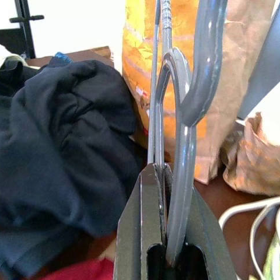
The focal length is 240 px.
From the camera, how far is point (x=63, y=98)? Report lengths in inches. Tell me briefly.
Point (x=63, y=98) sits 11.4 inches from the camera.
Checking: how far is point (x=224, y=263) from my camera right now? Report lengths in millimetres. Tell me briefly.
The range from the camera to point (x=224, y=263) is 61 millimetres.
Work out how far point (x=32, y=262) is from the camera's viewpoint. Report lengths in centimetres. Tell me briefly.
Point (x=32, y=262) has a depth from the camera of 21.7 centimetres.
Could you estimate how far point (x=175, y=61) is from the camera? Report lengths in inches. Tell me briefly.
The distance between the lens and point (x=175, y=61) is 2.7 inches.
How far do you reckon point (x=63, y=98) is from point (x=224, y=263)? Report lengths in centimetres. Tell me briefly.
Between point (x=63, y=98) and point (x=224, y=263), the distance is 27.0 centimetres.
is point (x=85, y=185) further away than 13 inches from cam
no
